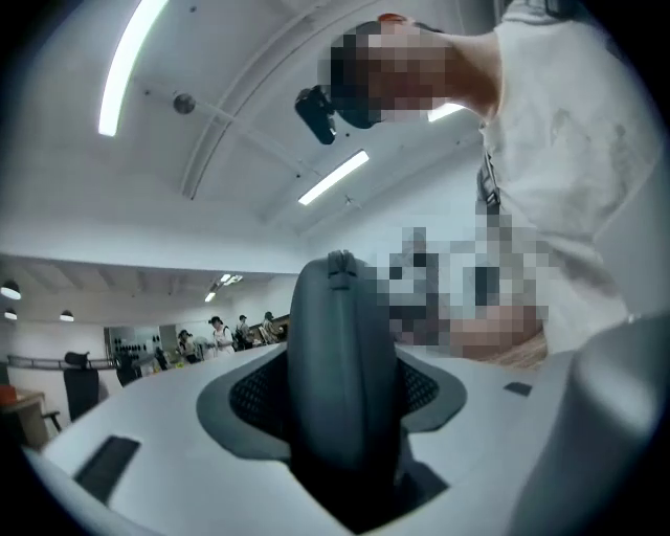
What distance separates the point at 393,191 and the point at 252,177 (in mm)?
2724

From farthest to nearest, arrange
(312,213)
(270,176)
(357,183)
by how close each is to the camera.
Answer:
(312,213), (357,183), (270,176)

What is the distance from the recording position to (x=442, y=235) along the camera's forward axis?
8.223 ft

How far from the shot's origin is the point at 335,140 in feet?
6.777

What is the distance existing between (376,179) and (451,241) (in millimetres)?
1868

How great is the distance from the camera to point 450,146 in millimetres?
2159

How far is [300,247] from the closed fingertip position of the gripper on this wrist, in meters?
3.685

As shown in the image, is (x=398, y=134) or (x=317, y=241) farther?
(x=317, y=241)

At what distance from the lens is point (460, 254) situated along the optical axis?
7.639 ft

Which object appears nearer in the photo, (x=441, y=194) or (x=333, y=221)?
(x=441, y=194)

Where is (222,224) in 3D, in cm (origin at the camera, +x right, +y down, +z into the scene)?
(-185.0, -68.8, 228.8)

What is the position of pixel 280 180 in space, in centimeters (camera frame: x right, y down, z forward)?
(-97.0, -156.0, 261.1)

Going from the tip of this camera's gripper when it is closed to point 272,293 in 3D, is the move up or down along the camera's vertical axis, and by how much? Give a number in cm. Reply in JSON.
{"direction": "down", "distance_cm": 84.3}

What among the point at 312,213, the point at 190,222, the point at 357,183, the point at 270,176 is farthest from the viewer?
the point at 312,213

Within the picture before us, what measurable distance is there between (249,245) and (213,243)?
0.645m

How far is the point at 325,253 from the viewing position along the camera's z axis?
153.13 inches

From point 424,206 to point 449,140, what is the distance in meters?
1.399

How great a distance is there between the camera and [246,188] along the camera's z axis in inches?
100.38

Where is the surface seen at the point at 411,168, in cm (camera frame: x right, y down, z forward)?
(157.5, -195.5, 267.3)

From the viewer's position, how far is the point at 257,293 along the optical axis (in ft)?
16.190

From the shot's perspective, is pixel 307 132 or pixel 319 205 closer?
pixel 307 132

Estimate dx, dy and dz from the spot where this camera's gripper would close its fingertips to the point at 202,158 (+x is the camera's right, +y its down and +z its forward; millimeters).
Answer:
(-1904, -1612, 1524)

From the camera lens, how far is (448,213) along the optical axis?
2435mm

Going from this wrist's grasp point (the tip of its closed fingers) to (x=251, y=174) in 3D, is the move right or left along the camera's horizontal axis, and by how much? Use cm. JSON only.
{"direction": "left", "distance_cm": 138.5}

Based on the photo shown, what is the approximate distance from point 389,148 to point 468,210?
178.3cm

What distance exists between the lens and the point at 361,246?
336.3cm

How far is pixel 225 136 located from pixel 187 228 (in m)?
1.392
